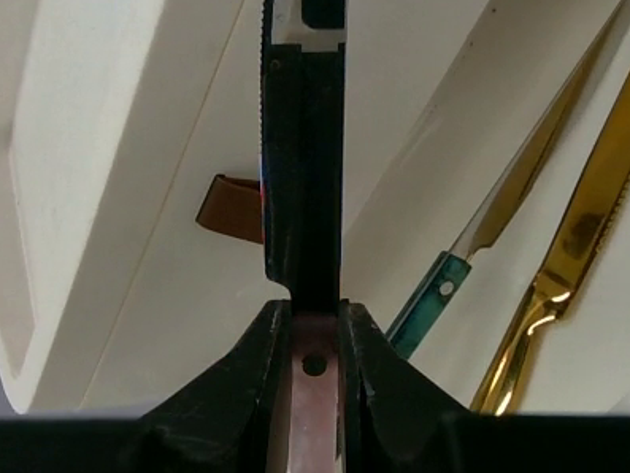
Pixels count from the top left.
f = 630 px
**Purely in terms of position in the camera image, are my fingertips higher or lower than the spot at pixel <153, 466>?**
higher

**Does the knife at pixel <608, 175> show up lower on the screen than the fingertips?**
no

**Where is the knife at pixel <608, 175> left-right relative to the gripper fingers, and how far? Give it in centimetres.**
right: 10.5 cm

